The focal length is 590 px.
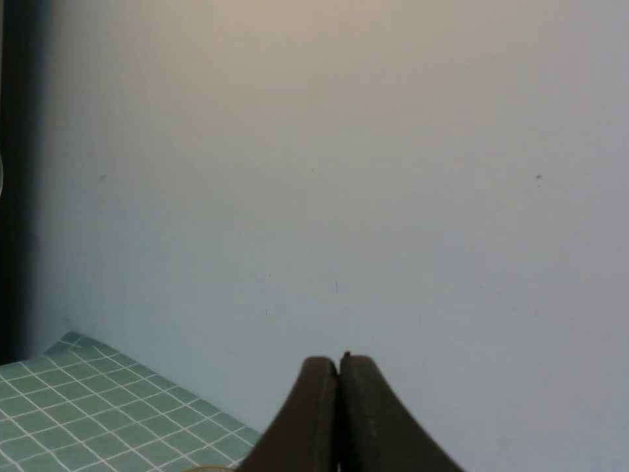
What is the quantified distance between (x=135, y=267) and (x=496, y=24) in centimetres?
60.6

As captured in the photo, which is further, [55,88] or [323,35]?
[55,88]

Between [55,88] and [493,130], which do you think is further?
[55,88]

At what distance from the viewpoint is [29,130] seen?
102.4 centimetres

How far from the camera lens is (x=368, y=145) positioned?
0.648 m

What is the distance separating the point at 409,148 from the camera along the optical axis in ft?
2.037

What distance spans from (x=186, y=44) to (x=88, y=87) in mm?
221

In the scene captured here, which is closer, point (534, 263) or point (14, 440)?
point (534, 263)

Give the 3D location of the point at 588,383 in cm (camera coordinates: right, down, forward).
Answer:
(24.9, 13.5, 54.5)

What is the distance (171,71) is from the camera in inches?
32.00

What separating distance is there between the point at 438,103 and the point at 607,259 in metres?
0.215

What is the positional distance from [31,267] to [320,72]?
27.19 inches

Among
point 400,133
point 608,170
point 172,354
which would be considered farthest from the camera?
point 172,354

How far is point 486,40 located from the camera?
56.6cm

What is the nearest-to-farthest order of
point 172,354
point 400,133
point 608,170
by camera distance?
point 608,170, point 400,133, point 172,354

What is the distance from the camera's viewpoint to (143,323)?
2.954 ft

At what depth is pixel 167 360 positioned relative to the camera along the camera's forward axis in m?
0.884

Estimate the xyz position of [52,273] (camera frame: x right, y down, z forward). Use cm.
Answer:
(-45.5, 6.6, 102.9)

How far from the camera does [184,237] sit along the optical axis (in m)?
0.829

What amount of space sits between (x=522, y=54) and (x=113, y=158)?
0.612 meters

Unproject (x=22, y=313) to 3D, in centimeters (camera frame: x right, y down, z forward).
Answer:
(-54.1, 14.3, 109.9)

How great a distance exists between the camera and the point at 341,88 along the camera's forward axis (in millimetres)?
662

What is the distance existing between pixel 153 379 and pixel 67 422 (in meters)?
0.165
